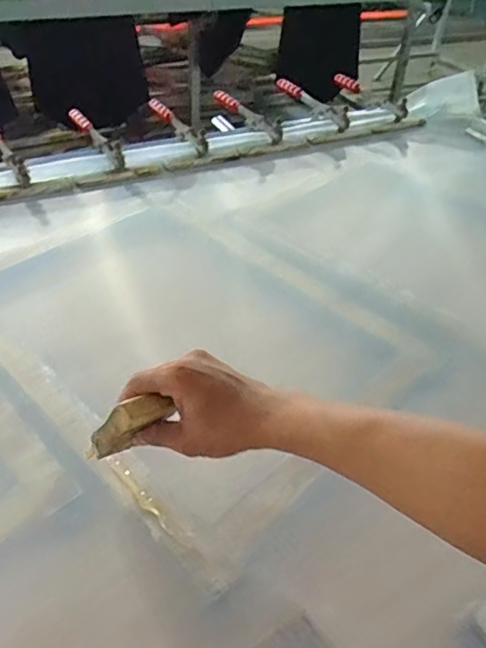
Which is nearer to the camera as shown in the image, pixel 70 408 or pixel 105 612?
pixel 105 612

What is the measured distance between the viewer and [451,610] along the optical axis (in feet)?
1.41

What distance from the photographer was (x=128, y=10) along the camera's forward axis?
1.92 metres

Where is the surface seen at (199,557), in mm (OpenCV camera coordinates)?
(-36, 195, 443)

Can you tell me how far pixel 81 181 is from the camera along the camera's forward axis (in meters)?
0.91

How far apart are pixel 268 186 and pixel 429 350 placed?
1.392 ft

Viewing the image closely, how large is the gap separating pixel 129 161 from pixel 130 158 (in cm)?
1.0

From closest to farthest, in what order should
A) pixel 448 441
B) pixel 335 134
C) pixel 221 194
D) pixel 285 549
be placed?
pixel 448 441
pixel 285 549
pixel 221 194
pixel 335 134

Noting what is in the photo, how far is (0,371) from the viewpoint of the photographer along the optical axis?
0.58 m

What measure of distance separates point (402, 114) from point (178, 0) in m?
1.27

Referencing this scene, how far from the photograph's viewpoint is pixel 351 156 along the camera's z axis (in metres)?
1.03

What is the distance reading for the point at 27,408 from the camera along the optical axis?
551 millimetres

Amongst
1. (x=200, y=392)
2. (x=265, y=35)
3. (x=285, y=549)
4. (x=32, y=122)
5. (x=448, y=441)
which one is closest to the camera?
(x=448, y=441)

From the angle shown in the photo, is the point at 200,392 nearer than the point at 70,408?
Yes

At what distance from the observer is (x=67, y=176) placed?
911 millimetres

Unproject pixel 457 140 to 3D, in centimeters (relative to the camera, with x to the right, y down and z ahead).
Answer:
(47.3, -40.5, 114.7)

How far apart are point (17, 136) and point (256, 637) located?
81.42 inches

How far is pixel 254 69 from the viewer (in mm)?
2259

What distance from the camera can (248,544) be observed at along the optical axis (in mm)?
455

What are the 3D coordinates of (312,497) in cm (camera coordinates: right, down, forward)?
(6.4, 16.0, 48.9)

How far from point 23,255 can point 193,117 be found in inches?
67.11

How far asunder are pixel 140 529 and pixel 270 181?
0.65 metres

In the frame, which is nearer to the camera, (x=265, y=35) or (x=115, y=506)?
(x=115, y=506)
